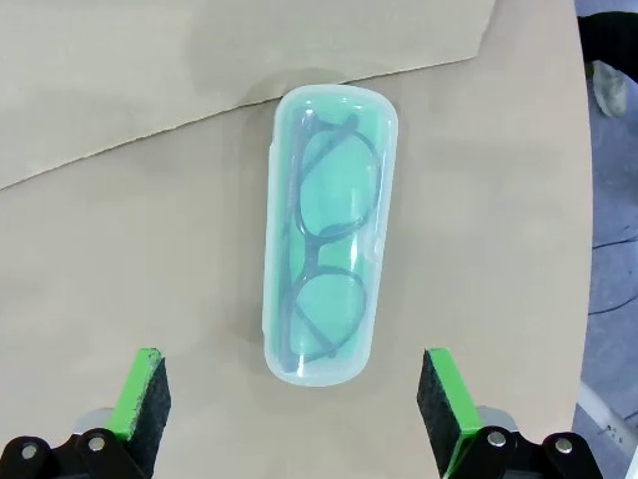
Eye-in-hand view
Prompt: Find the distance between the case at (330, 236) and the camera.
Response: 22.4 centimetres.

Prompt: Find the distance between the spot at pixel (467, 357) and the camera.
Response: 29.3 centimetres.

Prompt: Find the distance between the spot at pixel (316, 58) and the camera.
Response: 20.0 centimetres.

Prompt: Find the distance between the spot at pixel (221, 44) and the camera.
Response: 17.4 centimetres.

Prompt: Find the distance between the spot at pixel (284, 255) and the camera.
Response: 22.7 centimetres.

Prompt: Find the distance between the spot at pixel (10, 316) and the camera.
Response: 23.6 centimetres.

